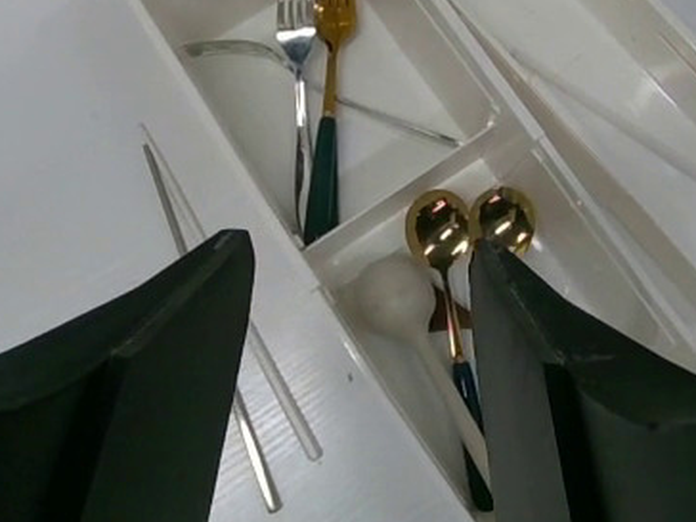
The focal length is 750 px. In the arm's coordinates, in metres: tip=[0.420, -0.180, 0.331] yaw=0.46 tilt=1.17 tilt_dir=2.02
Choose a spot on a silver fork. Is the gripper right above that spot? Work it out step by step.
Silver fork: pixel (295, 2)
Spot straight below the gripper: (363, 345)
Gap right in the image ≈ -0.045 m
Gap up in the image ≈ 0.209 m
Image right, in the arm's axes = (cos(yaw), sin(yaw)) = (cos(0.46), sin(0.46)) = (0.896, 0.444)
Image up, in the arm's axes = (-sin(yaw), cos(yaw)) = (-0.444, 0.896)
Move = gap right × image right + gap up × image up = -0.045 × (0.896, 0.444) + 0.209 × (-0.444, 0.896) = (-0.133, 0.167) m
Target = tip + move = (0.420, -0.180) + (-0.133, 0.167) = (0.287, -0.013) m
Distance to move = √((-0.133)² + 0.167²) = 0.213 m
Lined up (within 0.02 m)? 0.213 ≥ 0.02, so no
